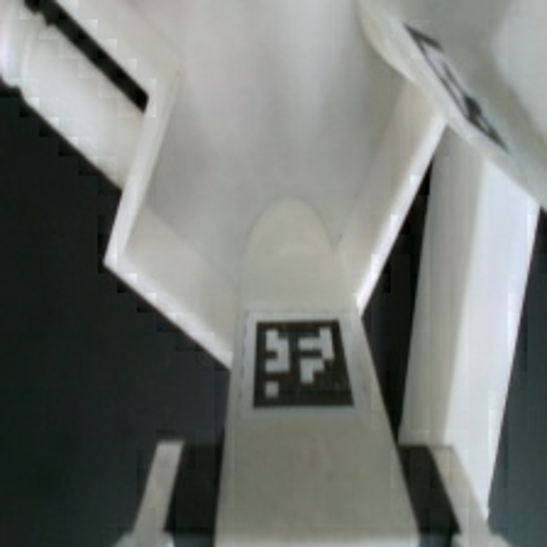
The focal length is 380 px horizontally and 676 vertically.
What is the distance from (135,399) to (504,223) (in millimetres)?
135

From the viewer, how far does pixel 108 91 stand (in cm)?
11.3

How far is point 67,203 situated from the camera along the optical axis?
13.4cm

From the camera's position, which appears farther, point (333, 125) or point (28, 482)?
point (28, 482)

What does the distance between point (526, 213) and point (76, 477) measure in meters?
0.171

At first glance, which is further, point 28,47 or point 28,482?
point 28,482

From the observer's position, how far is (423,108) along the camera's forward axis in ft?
0.375

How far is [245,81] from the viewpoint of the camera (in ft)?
0.421

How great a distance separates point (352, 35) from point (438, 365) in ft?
0.234

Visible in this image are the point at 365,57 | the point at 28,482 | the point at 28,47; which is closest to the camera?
the point at 28,47

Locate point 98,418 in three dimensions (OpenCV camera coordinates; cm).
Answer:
(-7.0, 3.3, 15.2)

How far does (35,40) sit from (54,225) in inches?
1.60

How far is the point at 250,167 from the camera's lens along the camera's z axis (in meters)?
0.134

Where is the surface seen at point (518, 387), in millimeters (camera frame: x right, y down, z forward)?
(104, 29, 166)

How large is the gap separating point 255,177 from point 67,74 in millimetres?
59

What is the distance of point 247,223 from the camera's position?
138 mm

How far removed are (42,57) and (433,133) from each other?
11.0 centimetres

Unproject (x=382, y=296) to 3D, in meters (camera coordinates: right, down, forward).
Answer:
(0.041, 0.006, 0.151)

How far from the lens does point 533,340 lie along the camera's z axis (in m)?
0.162

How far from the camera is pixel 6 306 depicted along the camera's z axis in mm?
139

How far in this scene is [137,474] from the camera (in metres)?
0.158

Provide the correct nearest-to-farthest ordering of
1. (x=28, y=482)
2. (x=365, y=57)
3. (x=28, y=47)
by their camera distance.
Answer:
(x=28, y=47)
(x=365, y=57)
(x=28, y=482)

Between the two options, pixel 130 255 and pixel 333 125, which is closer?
pixel 130 255
